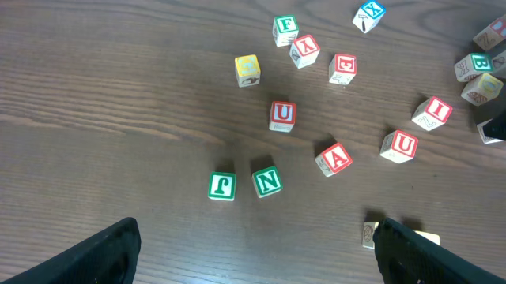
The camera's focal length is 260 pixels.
Between saying the red-faced cube located at (333,160) is on the photo's right and saying it is on the photo's left, which is the mistake, the second or the first? Answer in JSON. -> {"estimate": "the second"}
What sign is the red-faced cube located at (333,160)'s horizontal offset from centre if rightward counts as positive, positive or negative? Answer in JSON. -> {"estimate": "positive"}
